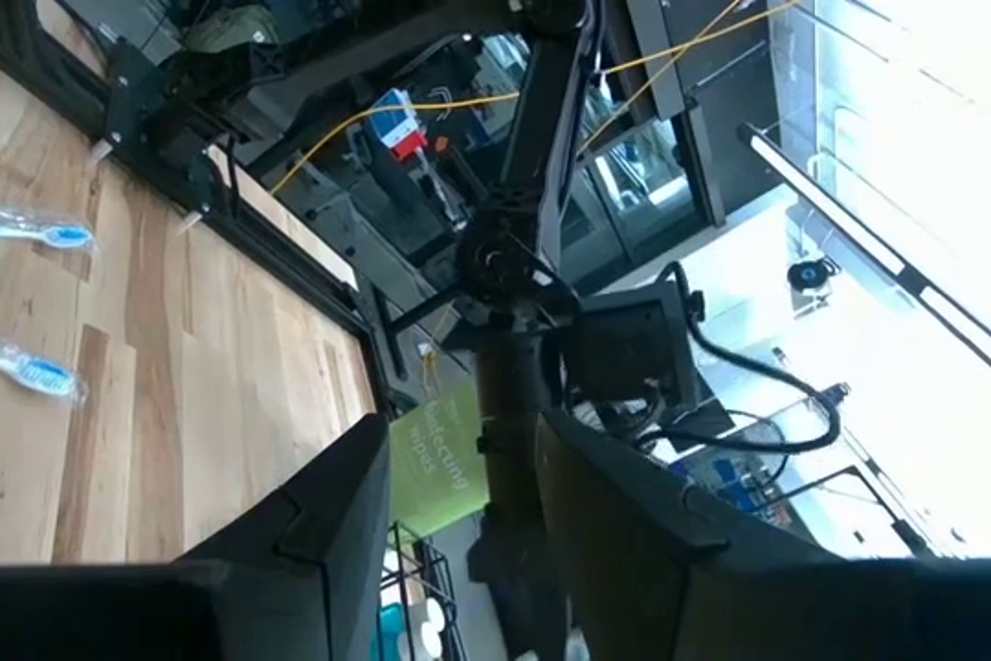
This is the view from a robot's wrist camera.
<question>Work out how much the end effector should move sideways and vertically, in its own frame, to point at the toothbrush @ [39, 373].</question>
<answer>left by 23.1 centimeters / down by 8.8 centimeters</answer>
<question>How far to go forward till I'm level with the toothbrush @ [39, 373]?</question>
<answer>~21.7 centimeters</answer>
